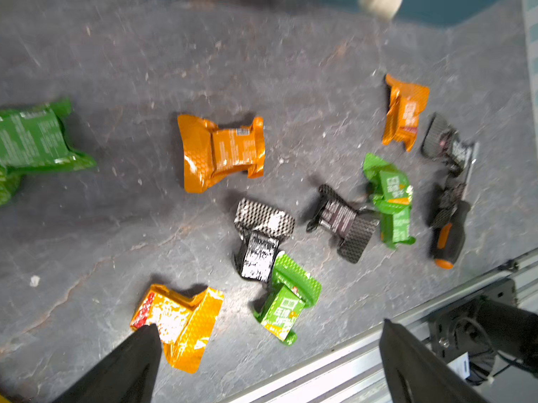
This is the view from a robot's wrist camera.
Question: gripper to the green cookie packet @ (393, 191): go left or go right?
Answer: right

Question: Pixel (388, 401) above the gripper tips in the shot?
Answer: no

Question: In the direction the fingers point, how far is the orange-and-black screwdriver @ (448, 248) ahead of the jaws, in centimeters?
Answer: 20.0 centimeters

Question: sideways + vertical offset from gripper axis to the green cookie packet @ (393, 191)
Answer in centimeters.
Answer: right by 15.1 centimeters; down by 2.4 centimeters

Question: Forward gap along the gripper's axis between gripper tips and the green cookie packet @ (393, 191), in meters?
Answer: 0.195 meters

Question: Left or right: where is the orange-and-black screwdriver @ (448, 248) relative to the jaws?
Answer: right

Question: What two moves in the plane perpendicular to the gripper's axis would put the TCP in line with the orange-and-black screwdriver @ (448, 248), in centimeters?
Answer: right by 24.7 centimeters; down by 10.5 centimeters

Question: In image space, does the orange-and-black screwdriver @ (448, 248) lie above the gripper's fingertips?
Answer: yes

